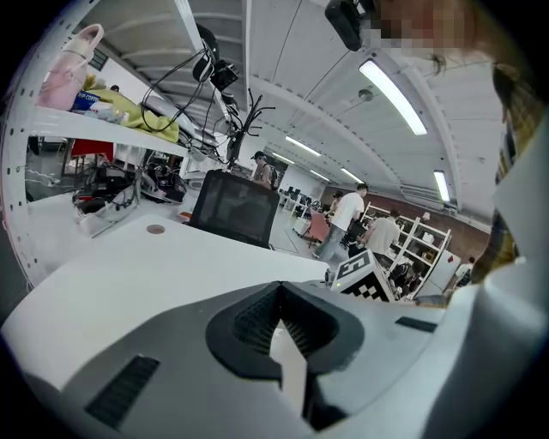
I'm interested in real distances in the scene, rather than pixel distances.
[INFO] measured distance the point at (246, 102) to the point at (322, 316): 6.1 feet
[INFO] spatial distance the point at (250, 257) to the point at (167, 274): 0.9 feet
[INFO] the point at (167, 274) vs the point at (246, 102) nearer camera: The point at (167, 274)
